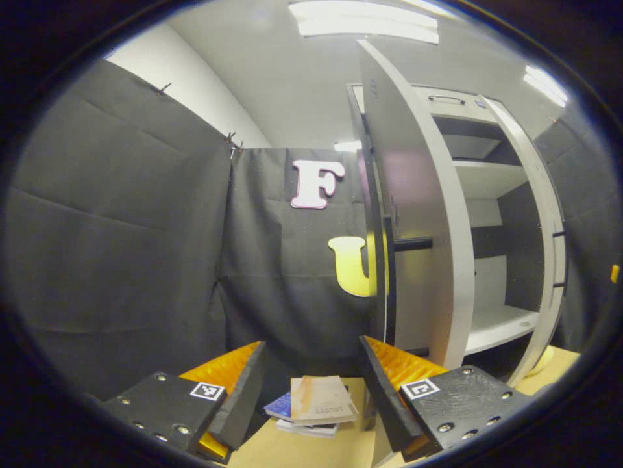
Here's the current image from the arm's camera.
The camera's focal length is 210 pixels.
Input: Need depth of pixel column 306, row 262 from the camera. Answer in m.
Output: 0.94 meters
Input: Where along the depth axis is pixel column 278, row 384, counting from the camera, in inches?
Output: 30 inches
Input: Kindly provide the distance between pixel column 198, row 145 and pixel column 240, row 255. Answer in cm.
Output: 66 centimeters
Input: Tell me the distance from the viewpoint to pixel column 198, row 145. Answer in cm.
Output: 83 centimeters
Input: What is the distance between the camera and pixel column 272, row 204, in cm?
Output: 104 centimeters
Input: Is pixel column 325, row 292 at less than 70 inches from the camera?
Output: yes
